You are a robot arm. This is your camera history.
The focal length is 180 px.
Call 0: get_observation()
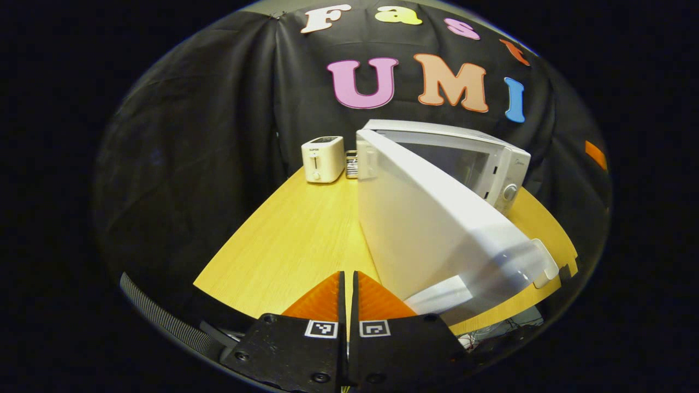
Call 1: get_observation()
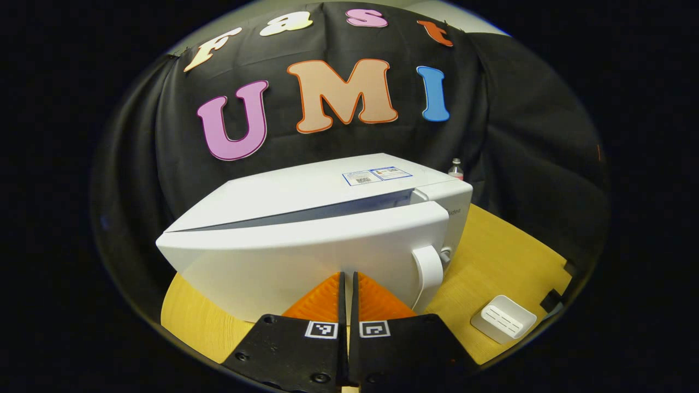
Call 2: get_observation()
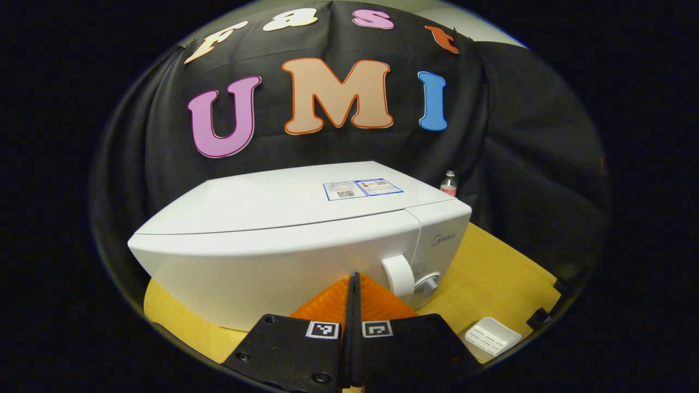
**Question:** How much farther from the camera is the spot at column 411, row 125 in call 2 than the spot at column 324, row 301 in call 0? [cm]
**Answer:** 43.5cm

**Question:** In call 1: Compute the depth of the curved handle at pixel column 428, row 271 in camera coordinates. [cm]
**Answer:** 12.3cm

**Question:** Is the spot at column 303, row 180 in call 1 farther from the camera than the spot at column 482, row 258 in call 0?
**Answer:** yep

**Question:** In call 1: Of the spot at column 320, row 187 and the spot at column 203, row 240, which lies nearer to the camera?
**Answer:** the spot at column 203, row 240

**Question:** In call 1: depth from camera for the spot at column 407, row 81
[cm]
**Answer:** 46.9cm

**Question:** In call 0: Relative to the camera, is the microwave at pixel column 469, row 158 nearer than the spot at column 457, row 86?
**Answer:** yep

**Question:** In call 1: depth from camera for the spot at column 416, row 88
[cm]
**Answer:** 48.7cm

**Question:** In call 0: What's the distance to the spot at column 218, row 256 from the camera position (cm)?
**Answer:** 31.4cm

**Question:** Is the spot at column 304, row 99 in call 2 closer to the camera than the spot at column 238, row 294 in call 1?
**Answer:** nope

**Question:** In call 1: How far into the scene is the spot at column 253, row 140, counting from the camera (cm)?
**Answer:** 46.7cm

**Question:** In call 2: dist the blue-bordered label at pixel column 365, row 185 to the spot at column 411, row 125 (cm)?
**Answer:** 47.2cm

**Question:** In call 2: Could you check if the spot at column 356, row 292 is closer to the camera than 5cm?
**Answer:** nope

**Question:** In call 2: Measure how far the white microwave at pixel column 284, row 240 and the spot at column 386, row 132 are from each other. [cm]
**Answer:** 52.4cm

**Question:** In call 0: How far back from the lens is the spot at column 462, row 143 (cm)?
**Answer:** 28.0cm

